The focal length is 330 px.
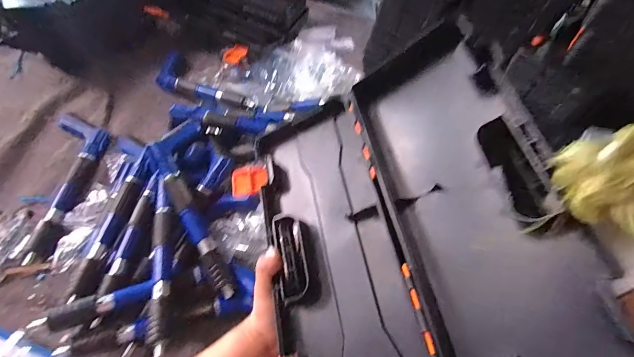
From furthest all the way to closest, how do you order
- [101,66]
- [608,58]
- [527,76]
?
[101,66]
[527,76]
[608,58]

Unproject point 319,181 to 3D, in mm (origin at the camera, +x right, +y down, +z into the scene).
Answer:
(3, 4, 400)

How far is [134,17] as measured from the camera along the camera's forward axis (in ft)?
2.734

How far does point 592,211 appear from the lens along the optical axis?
229 millimetres

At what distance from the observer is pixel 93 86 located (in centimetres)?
79.3

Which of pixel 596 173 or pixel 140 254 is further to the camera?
pixel 140 254

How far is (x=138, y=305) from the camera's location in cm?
53.6

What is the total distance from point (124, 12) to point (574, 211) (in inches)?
38.38

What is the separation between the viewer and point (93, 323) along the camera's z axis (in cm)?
51.5

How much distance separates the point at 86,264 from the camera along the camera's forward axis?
553 mm

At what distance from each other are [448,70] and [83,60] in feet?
2.697

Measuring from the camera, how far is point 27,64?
0.797 m

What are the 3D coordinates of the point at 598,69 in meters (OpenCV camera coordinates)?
(0.402, -0.155, 0.477)

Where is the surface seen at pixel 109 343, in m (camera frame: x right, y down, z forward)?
(-0.304, 0.240, 0.488)

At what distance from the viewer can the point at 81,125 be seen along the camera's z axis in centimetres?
72.9

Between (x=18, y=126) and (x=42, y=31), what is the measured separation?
0.223 meters

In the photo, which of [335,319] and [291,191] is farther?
[291,191]

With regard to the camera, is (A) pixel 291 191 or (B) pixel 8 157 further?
(B) pixel 8 157

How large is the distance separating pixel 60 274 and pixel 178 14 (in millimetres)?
707

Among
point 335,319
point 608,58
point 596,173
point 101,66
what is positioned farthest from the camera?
point 101,66

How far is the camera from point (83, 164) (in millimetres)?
681

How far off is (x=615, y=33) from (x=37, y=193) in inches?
40.86

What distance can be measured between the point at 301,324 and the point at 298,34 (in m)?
0.800
